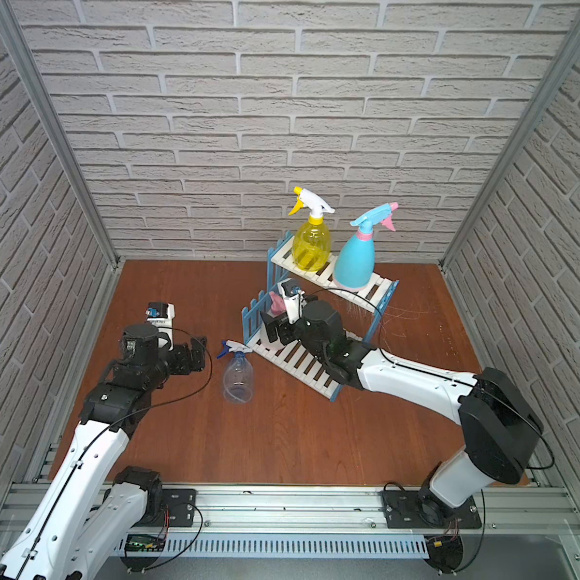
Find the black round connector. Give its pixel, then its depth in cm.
(445, 553), 71.1 cm
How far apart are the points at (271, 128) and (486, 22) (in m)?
0.501
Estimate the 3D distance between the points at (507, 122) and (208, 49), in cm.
76.2
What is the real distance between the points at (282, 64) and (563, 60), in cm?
61.2
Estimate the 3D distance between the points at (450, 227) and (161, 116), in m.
0.947
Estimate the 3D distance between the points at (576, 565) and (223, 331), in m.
0.934
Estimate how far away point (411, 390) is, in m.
0.541
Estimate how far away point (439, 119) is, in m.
0.895
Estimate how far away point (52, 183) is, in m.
0.918
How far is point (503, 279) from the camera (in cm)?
98.2
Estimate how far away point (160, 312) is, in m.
0.657
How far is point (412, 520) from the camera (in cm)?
73.9
